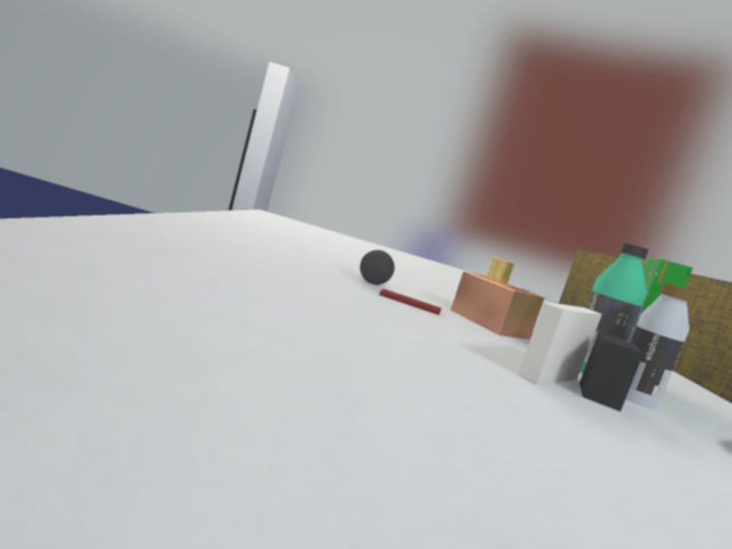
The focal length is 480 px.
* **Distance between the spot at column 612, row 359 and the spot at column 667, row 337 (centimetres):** 9.0 cm
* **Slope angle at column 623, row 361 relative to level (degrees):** 90 deg
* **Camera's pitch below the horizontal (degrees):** 8 deg
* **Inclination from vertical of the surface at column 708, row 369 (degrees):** 0 deg
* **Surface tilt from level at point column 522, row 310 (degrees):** 90 deg
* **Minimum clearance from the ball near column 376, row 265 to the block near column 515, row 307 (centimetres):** 10.8 cm
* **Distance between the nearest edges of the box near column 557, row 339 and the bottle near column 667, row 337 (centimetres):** 4.2 cm
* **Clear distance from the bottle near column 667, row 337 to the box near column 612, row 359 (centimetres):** 1.3 cm
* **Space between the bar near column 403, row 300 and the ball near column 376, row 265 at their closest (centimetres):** 3.5 cm
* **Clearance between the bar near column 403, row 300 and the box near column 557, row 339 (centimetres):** 19.2 cm
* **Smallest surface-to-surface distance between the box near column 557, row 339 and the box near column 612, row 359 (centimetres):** 0.7 cm
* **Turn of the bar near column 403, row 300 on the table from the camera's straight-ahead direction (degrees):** 79 deg
